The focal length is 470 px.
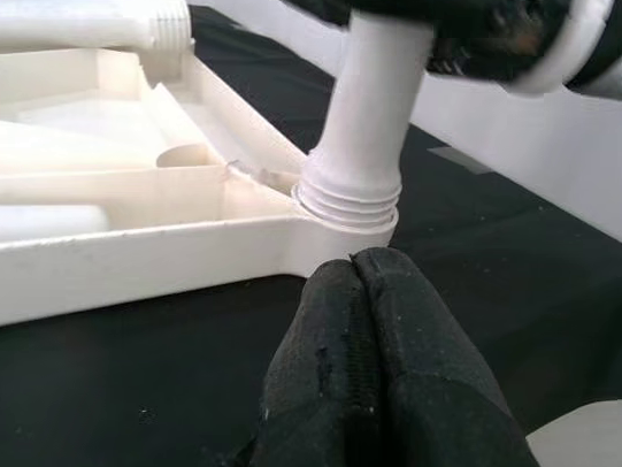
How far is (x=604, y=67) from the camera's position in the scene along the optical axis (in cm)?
19.6

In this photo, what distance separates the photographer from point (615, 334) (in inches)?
13.26

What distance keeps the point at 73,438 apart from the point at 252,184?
0.141 m

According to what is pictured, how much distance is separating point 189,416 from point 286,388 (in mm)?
138

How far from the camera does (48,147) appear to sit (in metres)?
0.263

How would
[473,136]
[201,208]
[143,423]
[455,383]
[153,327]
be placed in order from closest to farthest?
1. [455,383]
2. [143,423]
3. [153,327]
4. [201,208]
5. [473,136]

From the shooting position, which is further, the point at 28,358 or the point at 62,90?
the point at 62,90

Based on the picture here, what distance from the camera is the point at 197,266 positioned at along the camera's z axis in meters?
0.236

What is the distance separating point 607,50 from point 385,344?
19.0cm

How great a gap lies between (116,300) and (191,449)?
82 mm

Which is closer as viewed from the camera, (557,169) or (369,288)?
(369,288)

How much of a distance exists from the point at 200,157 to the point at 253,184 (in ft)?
0.166

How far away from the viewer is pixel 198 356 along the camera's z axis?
20.6 centimetres

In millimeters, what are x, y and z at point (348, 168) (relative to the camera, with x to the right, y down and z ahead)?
(18, -31, 226)

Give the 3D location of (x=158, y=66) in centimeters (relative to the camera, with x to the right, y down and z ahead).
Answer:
(-14.3, -15.6, 43.9)

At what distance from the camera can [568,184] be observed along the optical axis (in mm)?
408

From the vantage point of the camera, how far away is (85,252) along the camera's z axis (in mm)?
207

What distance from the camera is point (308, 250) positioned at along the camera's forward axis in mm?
250

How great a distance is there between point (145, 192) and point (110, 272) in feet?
0.177

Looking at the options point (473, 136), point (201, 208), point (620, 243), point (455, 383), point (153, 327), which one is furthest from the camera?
point (473, 136)

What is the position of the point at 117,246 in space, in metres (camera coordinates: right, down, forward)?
(-0.087, 0.006, 0.213)

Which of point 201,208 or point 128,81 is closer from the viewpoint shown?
point 201,208

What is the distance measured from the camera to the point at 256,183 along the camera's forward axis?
0.254 meters
